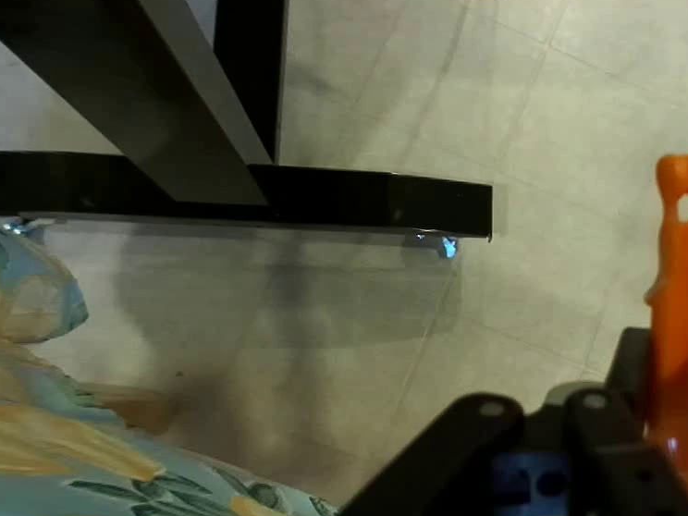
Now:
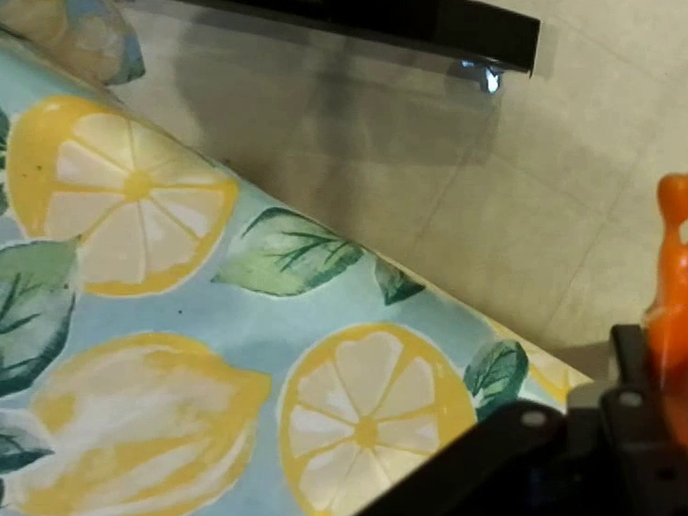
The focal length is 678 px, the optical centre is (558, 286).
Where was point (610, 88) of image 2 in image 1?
[567, 234]
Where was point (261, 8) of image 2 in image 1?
[205, 219]
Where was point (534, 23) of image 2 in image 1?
[486, 189]
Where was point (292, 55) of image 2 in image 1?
[240, 252]
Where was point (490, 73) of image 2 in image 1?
[446, 240]
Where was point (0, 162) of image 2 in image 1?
out of view
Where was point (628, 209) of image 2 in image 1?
[604, 351]
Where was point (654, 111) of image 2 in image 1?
[613, 250]
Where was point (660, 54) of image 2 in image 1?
[610, 194]
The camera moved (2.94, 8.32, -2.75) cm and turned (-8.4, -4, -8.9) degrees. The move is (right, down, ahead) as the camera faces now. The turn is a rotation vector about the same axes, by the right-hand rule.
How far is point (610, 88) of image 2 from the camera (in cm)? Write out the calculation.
In image 1: (567, 234)
Lens distortion: small
Without the rotation = (567, 234) rotated by (8.4, 4, 8.9) degrees = (631, 138)
Parallax in y = 138 - 88 = 50 px
Pixels from centre = 138 - 286 = -148 px
Depth = (focal length * move down - pixels from centre * move ahead) / parallax = (678 * 8.32 - (-148) * (-2.75)) / 50 = (5640.96 - 407) / 50 = 5233.96 / 50 = 104.7 cm
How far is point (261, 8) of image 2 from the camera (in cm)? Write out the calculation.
In image 1: (205, 219)
Lens distortion: small
Without the rotation = (205, 219) rotated by (8.4, 4, 8.9) degrees = (275, 70)
Parallax in y = 70 - 8 = 62 px
Pixels from centre = 70 - 286 = -216 px
Depth = (focal length * move down - pixels from centre * move ahead) / parallax = (678 * 8.32 - (-216) * (-2.75)) / 62 = (5640.96 - 594) / 62 = 5046.96 / 62 = 81.4 cm
